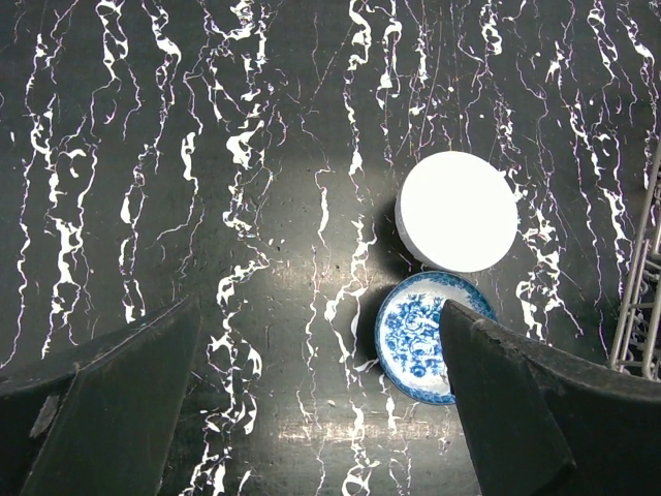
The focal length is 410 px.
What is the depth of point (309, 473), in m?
0.377
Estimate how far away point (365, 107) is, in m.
0.456
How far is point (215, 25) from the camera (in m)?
0.447
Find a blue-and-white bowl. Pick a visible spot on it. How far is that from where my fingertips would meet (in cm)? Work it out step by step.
Where the fingertips would meet: at (317, 302), depth: about 14.9 cm
Blue-and-white bowl: at (409, 350), depth: about 40.1 cm
Forward = object depth - fingertip depth = 40.1 - 14.9 = 25.2 cm
Right of the fingertips: about 8.8 cm
Down from the fingertips: about 8.0 cm
Straight-line distance = sqrt(forward^2 + right^2 + down^2) = sqrt(25.2^2 + 8.8^2 + 8.0^2) = 27.9 cm
